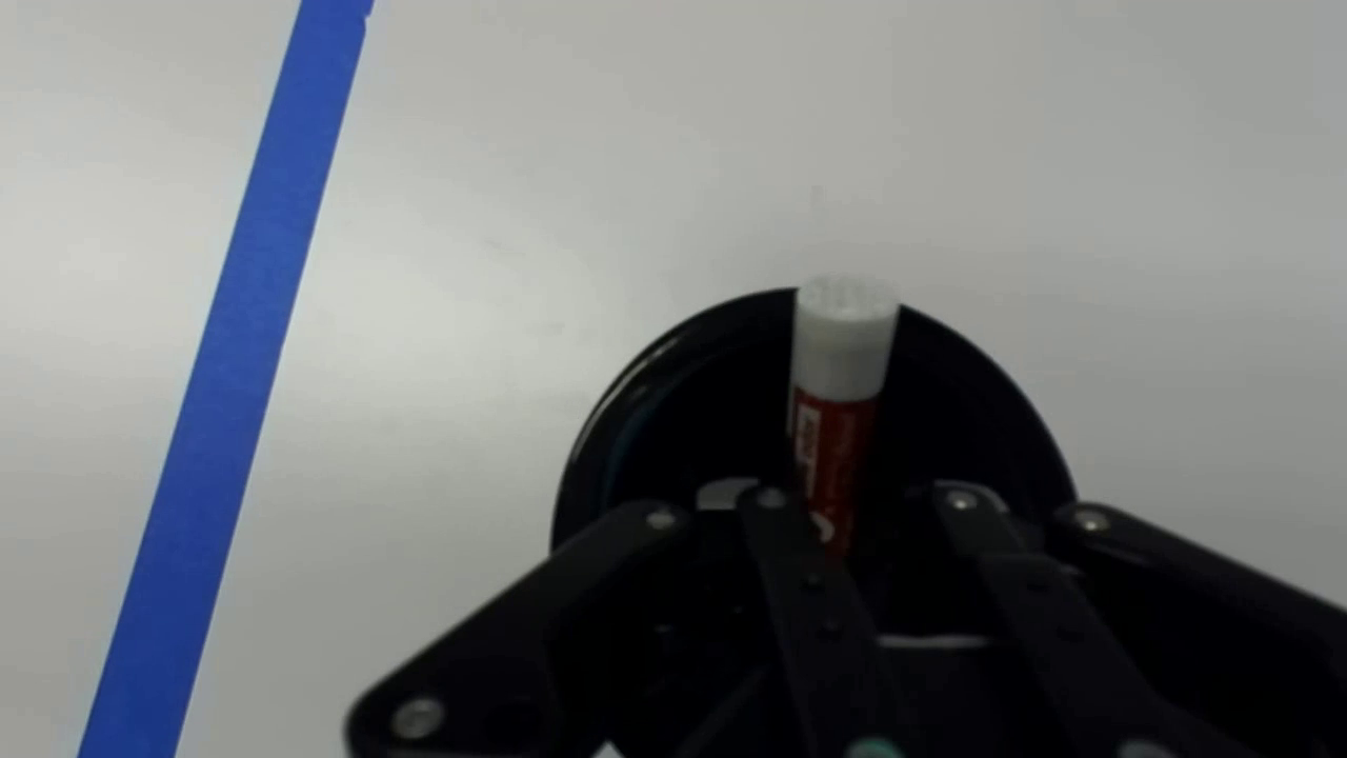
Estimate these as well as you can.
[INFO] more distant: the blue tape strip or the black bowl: the blue tape strip
